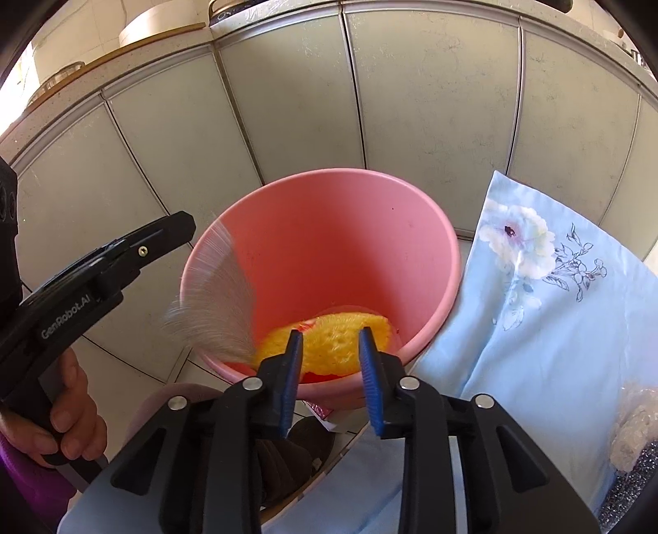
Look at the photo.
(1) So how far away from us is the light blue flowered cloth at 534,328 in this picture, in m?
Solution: The light blue flowered cloth at 534,328 sits about 0.123 m away.
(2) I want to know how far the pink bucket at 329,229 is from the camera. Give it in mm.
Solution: That's 303 mm.
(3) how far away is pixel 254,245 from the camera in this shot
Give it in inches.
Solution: Somewhere near 10.7 in.
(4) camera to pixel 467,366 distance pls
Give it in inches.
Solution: It's 4.8 in away.
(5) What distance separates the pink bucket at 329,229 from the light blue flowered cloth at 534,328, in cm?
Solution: Estimated: 24.2 cm.
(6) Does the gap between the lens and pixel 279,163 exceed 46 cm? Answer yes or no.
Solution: Yes
